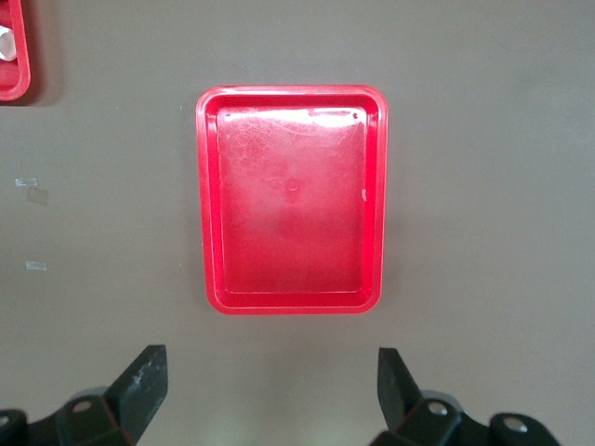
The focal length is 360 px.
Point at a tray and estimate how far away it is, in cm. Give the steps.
Pixel: (291, 199)
Edges: (291, 85), (294, 314)
Size in the image = √((294 − 291)² + (314 − 85)²) = 229 px
Physical size ≈ 33.3 cm
Depth = focal length × physical size ÷ size in the image = 360 × 33.3 ÷ 229 = 52.3 cm
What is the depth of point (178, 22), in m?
0.496
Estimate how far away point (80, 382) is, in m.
0.605
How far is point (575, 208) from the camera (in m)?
0.550
